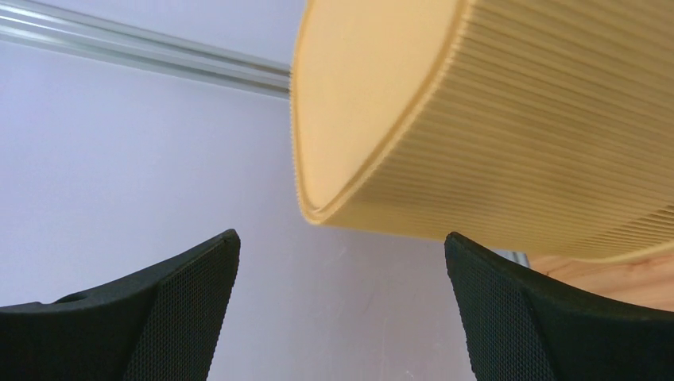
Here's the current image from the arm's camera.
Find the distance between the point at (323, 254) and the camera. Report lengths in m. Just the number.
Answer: 0.376
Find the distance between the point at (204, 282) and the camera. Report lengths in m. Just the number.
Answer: 0.112
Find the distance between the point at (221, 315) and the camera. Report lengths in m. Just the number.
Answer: 0.128
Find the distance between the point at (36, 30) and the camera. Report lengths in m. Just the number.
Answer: 0.336
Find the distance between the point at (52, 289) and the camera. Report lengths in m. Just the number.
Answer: 0.267
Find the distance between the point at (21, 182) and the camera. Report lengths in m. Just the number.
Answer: 0.288
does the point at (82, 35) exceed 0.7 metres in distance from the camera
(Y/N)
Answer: N
